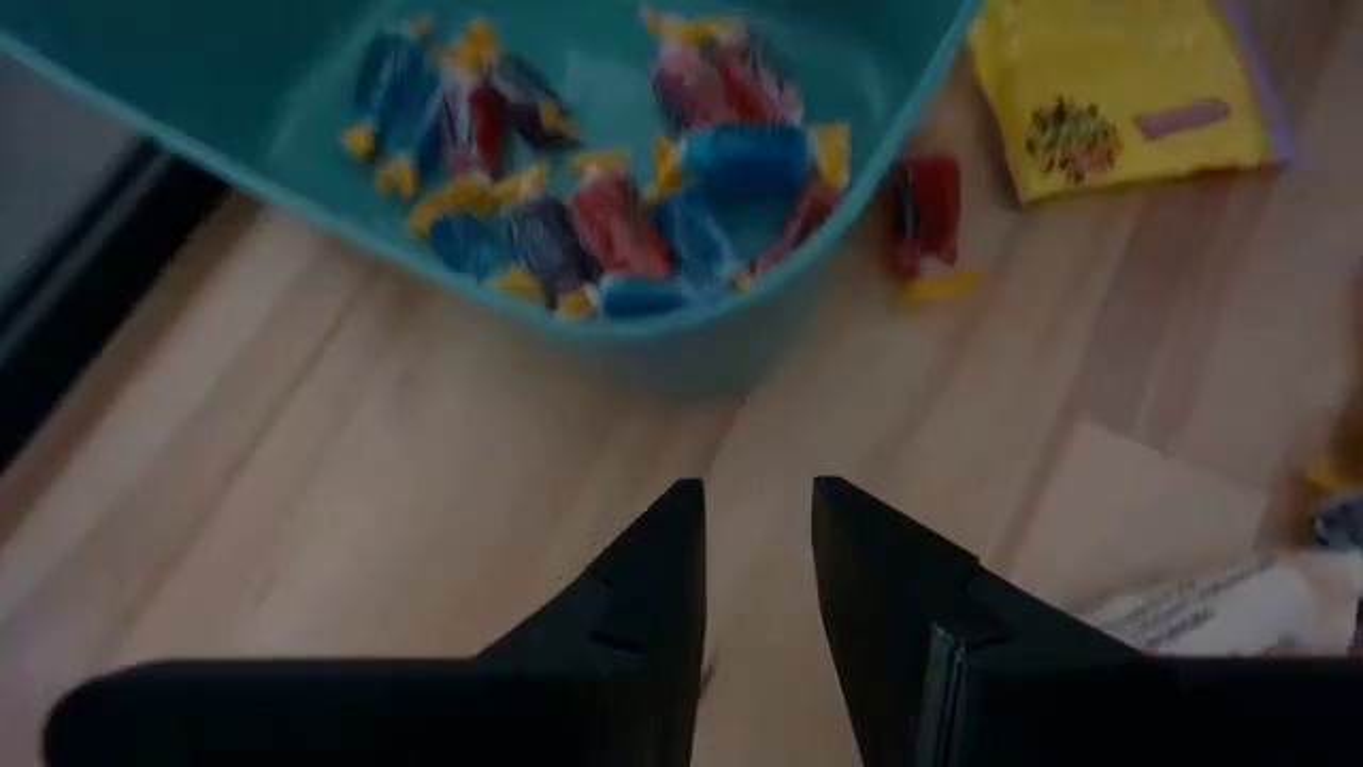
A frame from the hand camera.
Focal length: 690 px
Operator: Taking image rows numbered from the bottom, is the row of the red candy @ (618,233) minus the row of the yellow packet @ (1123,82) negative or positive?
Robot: negative
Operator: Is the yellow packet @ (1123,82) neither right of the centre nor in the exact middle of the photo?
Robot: no
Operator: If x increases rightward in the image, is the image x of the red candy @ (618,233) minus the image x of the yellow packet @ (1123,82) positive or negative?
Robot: negative
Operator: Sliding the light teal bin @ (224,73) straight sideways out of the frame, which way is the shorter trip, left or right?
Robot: left
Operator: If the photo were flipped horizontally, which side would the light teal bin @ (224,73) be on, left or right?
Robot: right
